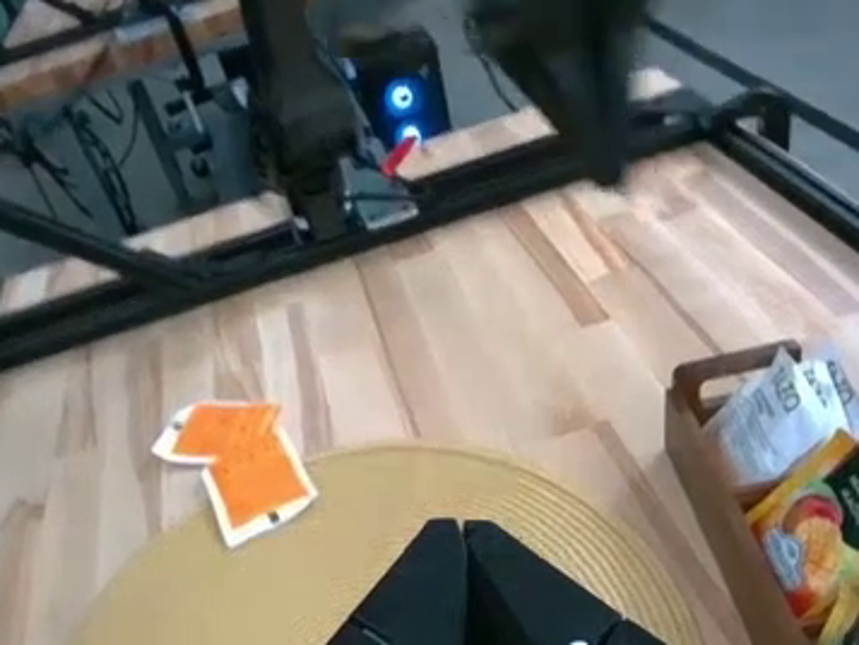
The white packet located at x=775, y=419 has a width of 5.9 centimeters.
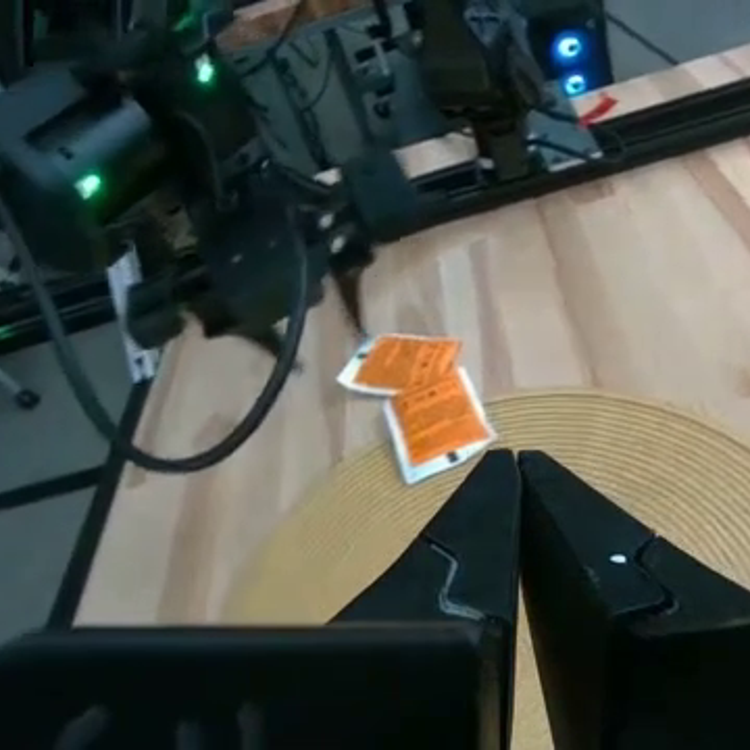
The orange-red packet located at x=440, y=430 has a width of 6.7 centimeters.
